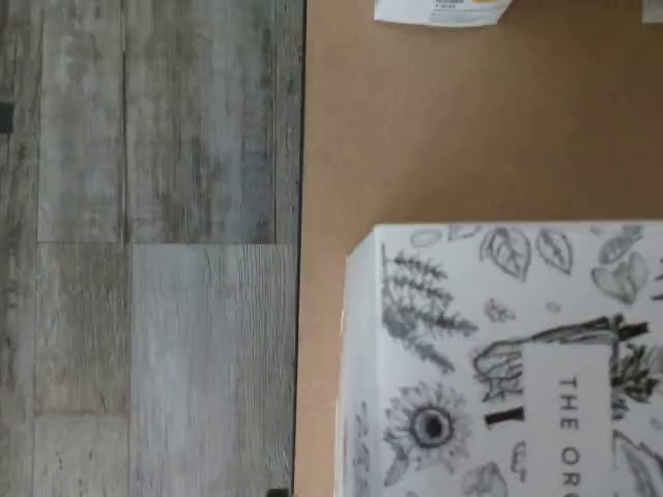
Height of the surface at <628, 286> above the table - 18cm
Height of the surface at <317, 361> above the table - 0cm
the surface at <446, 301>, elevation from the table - 18cm
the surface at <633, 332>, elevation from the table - 18cm
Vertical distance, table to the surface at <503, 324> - 18cm
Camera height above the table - 29cm
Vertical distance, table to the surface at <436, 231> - 18cm
